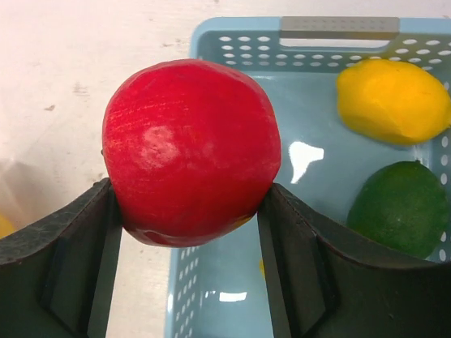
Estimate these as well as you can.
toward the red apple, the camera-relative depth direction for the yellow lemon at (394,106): closer
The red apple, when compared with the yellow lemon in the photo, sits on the left.
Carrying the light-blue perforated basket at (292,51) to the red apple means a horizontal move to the left in the frame.
